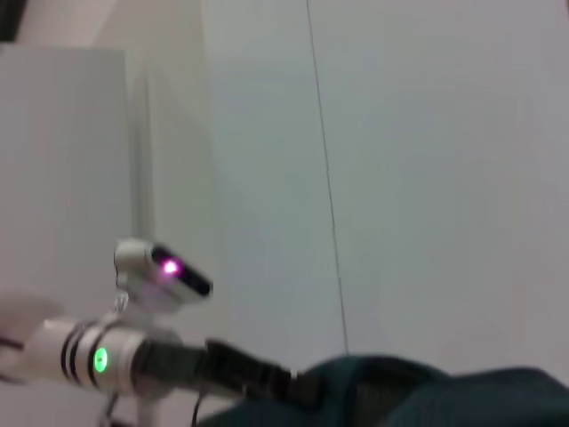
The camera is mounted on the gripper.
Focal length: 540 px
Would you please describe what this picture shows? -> It is a blurry view of a white and black robot arm, with a camera-like device showing a pinkish-purple light, beside some dark bluish material and pale upright panels.
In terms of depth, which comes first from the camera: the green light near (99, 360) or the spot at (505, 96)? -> The green light near (99, 360)
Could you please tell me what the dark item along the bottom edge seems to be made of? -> Some kind of fabric
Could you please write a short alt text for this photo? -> A white robot arm with a glowing green ring reaches over dark fabric in front of a pale wall.
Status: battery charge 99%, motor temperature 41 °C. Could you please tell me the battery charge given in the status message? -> 99%
